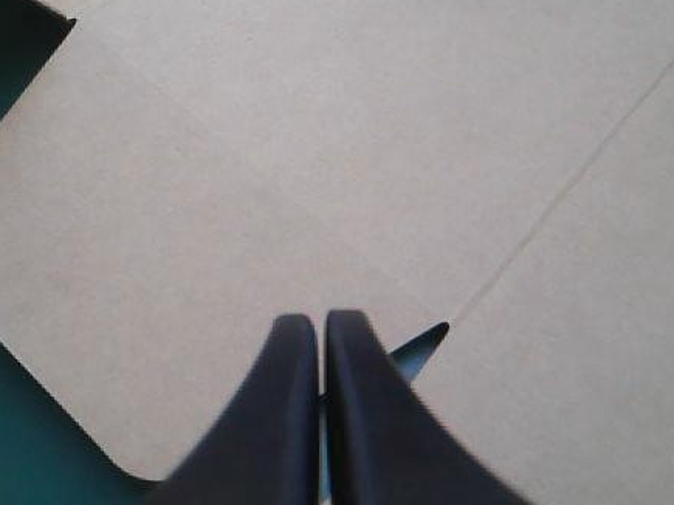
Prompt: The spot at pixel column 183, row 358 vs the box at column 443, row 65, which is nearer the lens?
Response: the spot at pixel column 183, row 358

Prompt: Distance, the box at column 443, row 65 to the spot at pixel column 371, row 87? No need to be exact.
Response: around 4 cm

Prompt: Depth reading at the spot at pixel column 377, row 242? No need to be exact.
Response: around 29 cm

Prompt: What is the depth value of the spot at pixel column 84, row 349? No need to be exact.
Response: around 27 cm

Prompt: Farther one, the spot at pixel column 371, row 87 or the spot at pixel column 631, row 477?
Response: the spot at pixel column 371, row 87

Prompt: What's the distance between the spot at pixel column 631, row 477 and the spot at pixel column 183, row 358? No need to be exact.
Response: around 15 cm

